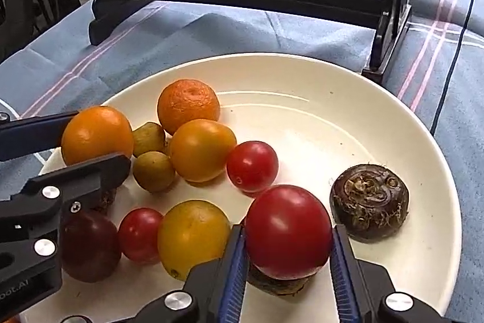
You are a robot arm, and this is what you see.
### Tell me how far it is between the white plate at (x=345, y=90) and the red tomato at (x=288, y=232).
14.5 cm

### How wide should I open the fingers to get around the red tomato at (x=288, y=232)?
2.9 cm

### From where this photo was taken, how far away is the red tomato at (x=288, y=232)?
10.9 cm

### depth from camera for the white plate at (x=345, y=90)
23.3 cm

